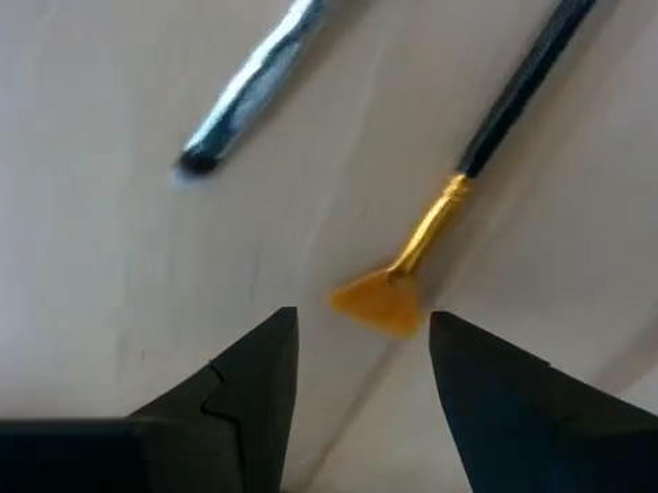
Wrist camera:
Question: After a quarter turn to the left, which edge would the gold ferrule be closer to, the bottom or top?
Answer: top

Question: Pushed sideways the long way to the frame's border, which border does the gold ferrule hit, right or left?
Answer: left

